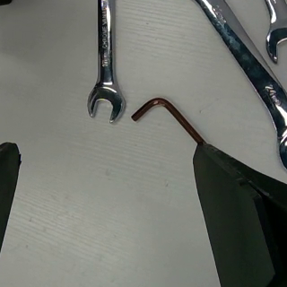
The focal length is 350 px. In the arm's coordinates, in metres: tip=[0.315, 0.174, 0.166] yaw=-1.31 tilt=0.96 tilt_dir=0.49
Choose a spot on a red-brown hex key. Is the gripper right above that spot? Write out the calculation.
Red-brown hex key: pixel (177, 116)
Going straight down, the gripper lands at: (166, 138)
Offset right in the image: about 0.011 m
Offset up in the image: about 0.020 m
Image right, in the arm's axes = (cos(yaw), sin(yaw)) = (cos(-1.31), sin(-1.31)) = (0.258, -0.966)
Image up, in the arm's axes = (-sin(yaw), cos(yaw)) = (0.966, 0.258)
Move = offset right * image right + offset up * image up = 0.011 * (0.258, -0.966) + 0.020 * (0.966, 0.258) = (0.022, -0.005) m
New position = tip + move = (0.315, 0.174) + (0.022, -0.005) = (0.337, 0.169) m
Distance to move = sqrt(0.022^2 + (-0.005)^2) = 0.023 m
Lined up (within 0.02 m)? 0.023 >= 0.02, so no
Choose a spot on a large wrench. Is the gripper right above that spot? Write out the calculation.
Large wrench: pixel (251, 63)
Going straight down, the gripper lands at: (166, 138)
Offset right in the image: about 0.070 m
Offset up in the image: about 0.061 m
Image right, in the arm's axes = (cos(yaw), sin(yaw)) = (cos(-1.31), sin(-1.31)) = (0.258, -0.966)
Image up, in the arm's axes = (-sin(yaw), cos(yaw)) = (0.966, 0.258)
Move = offset right * image right + offset up * image up = 0.070 * (0.258, -0.966) + 0.061 * (0.966, 0.258) = (0.077, -0.052) m
New position = tip + move = (0.315, 0.174) + (0.077, -0.052) = (0.392, 0.122) m
Distance to move = sqrt(0.077^2 + (-0.052)^2) = 0.093 m
Lined up (within 0.02 m)? 0.093 >= 0.02, so no
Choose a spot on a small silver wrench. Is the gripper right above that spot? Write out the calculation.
Small silver wrench: pixel (105, 22)
Going straight down, the gripper lands at: (166, 138)
Offset right in the image: about -0.053 m
Offset up in the image: about 0.105 m
Image right, in the arm's axes = (cos(yaw), sin(yaw)) = (cos(-1.31), sin(-1.31)) = (0.258, -0.966)
Image up, in the arm's axes = (-sin(yaw), cos(yaw)) = (0.966, 0.258)
Move = offset right * image right + offset up * image up = -0.053 * (0.258, -0.966) + 0.105 * (0.966, 0.258) = (0.088, 0.078) m
New position = tip + move = (0.315, 0.174) + (0.088, 0.078) = (0.403, 0.252) m
Distance to move = sqrt(0.088^2 + 0.078^2) = 0.118 m
Lined up (within 0.02 m)? 0.118 >= 0.02, so no
